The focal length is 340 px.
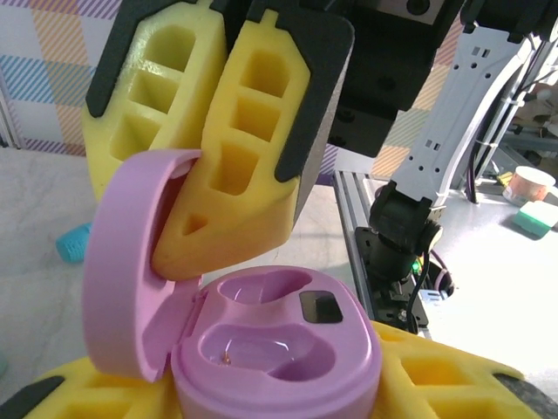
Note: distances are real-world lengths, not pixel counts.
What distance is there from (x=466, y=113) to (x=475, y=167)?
16.04 inches

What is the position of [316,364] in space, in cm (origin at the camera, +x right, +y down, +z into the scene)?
(0.8, 2.9, 6.4)

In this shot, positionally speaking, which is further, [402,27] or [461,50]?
[461,50]

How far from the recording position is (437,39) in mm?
105

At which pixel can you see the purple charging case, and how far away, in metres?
[279,345], 0.067 metres

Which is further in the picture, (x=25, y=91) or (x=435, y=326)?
(x=25, y=91)

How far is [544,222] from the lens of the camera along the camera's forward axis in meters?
0.642

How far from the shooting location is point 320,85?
74mm

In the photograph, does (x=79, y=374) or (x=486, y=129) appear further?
(x=486, y=129)

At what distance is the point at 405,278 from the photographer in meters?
0.497

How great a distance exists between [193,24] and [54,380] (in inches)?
3.14

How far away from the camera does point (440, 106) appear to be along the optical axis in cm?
38.9

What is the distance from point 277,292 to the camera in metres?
0.094

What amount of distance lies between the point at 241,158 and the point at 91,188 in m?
0.629

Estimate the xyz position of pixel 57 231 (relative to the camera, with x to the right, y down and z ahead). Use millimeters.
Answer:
(-327, 32, 514)

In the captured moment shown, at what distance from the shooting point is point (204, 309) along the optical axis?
2.98 inches

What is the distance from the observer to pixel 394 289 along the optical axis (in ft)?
1.592

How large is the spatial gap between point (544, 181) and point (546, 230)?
0.134 metres
